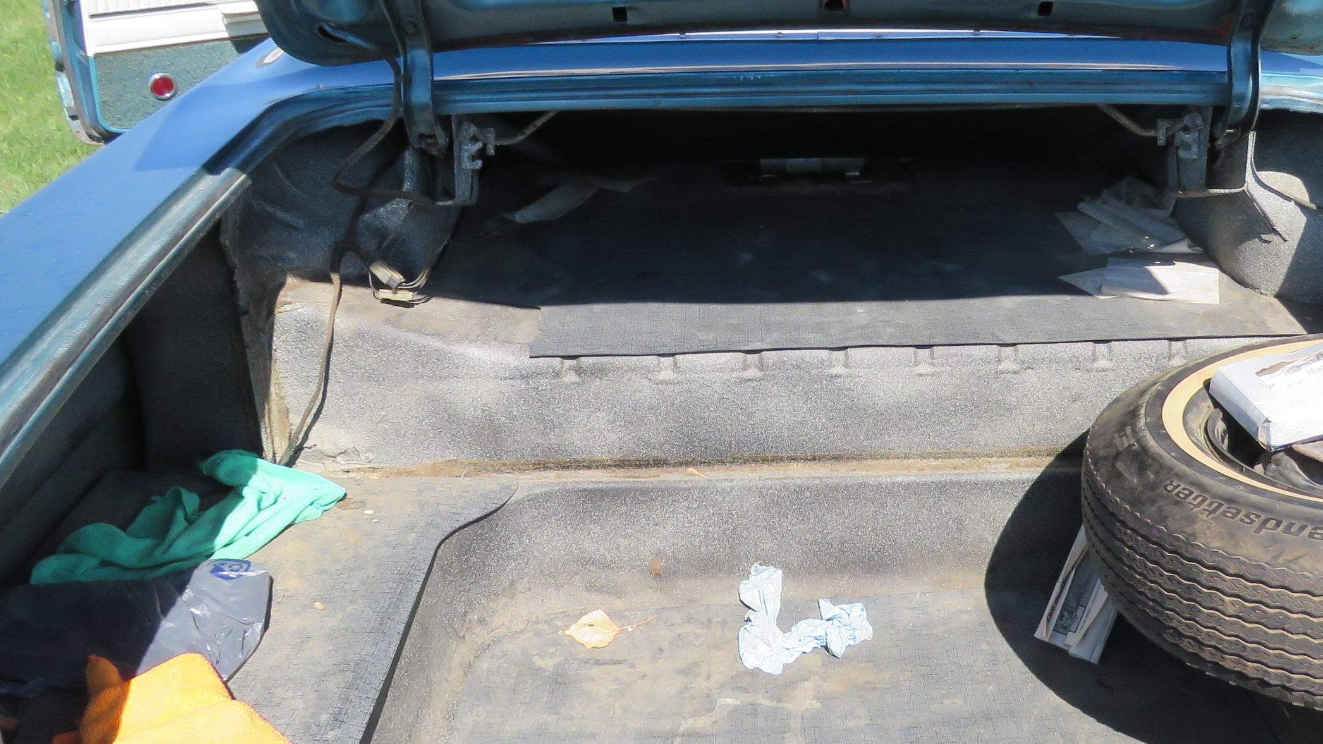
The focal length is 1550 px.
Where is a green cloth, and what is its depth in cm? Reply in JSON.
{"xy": [194, 528], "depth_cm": 176.2}
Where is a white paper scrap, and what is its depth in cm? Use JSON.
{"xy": [1151, 280], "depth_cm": 207.6}
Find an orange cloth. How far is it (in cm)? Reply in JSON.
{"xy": [181, 743], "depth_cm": 145.6}
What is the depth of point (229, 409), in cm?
190.8
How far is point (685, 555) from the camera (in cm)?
194.3
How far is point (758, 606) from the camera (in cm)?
192.7
